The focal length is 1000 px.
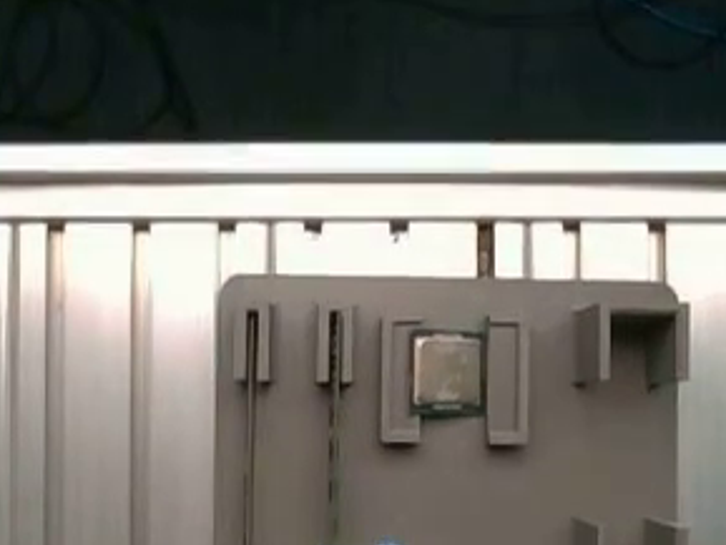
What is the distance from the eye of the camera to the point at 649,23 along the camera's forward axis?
52.86 inches

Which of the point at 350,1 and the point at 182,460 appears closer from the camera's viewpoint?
the point at 182,460

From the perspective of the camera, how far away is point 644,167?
47.1 cm

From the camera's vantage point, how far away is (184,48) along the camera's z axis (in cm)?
131.6

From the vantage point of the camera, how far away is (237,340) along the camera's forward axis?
42.7cm

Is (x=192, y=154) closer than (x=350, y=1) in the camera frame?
Yes

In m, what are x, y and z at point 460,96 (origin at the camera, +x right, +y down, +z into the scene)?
(0.125, -0.223, 1.319)

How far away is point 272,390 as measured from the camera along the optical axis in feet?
1.451

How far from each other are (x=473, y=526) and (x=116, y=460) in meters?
0.165

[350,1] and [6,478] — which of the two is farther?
[350,1]

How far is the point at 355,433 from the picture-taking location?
441 millimetres

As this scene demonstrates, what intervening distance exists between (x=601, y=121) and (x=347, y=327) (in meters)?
0.969

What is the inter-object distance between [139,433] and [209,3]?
976mm

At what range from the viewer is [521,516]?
0.439 metres

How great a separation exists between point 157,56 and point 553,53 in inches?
20.20

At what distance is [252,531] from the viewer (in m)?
0.430

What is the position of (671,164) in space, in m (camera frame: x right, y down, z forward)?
(0.142, -0.049, 0.472)

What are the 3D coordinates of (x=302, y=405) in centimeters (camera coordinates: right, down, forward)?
(-2.7, 6.0, 44.2)

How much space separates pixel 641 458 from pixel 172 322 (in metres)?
0.222

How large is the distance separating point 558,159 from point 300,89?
0.879 metres

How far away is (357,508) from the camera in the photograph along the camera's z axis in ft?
1.434
